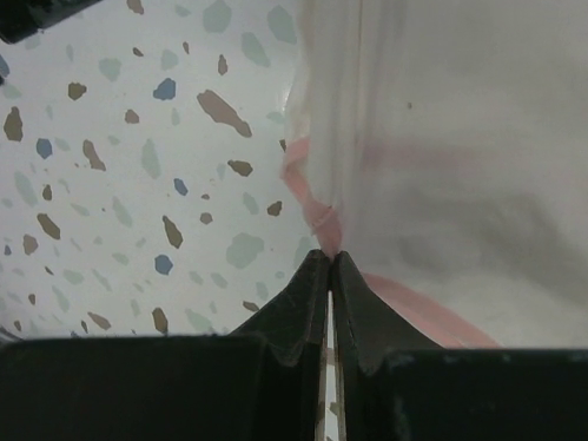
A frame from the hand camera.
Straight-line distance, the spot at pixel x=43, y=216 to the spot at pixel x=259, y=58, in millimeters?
204 mm
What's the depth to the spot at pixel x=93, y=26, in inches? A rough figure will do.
9 in
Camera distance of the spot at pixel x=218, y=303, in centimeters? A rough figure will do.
27 cm
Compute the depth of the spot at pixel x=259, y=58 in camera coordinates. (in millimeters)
191 mm
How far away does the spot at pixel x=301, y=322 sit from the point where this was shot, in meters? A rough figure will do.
0.09 m
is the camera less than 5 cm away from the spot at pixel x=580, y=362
yes
